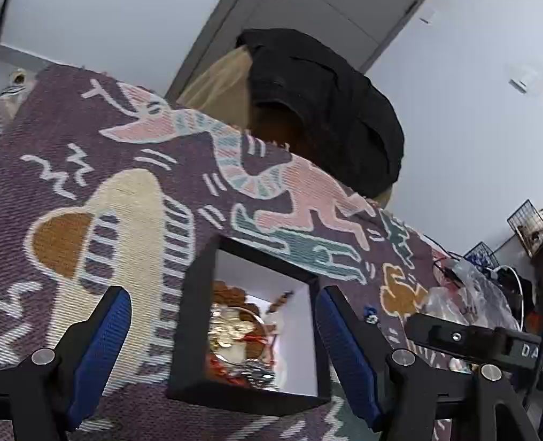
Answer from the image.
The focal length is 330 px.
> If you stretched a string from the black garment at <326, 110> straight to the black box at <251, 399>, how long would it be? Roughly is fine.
622 millimetres
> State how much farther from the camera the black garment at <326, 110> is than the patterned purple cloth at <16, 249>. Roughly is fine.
503 millimetres
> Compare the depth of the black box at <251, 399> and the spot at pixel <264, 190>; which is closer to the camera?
The black box at <251, 399>
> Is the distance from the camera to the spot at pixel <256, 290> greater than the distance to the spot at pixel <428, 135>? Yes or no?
No
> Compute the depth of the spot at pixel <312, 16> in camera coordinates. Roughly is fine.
1434 millimetres
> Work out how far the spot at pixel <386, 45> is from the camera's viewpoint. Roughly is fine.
1598 millimetres
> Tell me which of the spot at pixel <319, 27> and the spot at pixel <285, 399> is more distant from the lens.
The spot at pixel <319, 27>
